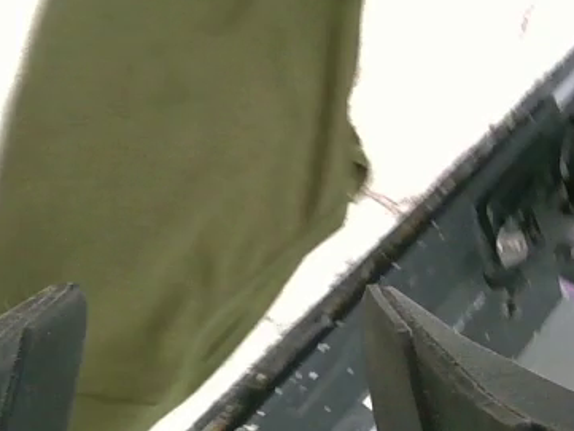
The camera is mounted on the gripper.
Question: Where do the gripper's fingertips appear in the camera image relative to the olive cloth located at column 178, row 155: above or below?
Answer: Below.

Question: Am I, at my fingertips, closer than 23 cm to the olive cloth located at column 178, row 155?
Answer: Yep.

